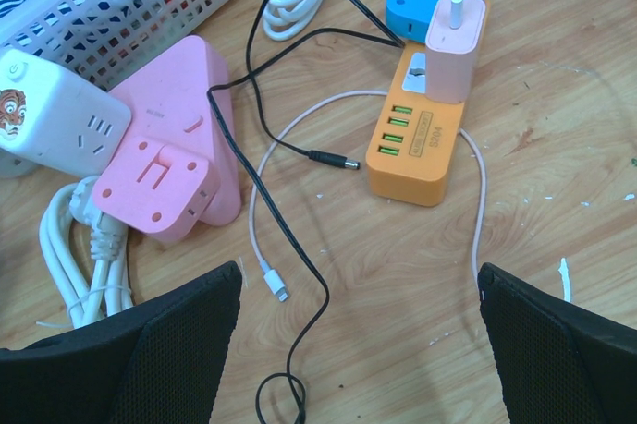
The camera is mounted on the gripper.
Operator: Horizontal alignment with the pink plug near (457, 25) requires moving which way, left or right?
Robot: right
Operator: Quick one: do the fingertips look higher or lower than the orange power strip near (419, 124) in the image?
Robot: lower
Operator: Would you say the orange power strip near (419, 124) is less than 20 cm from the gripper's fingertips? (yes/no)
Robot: yes
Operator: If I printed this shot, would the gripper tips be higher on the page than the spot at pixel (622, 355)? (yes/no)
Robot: yes
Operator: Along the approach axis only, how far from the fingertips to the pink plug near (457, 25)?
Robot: ~13.6 cm
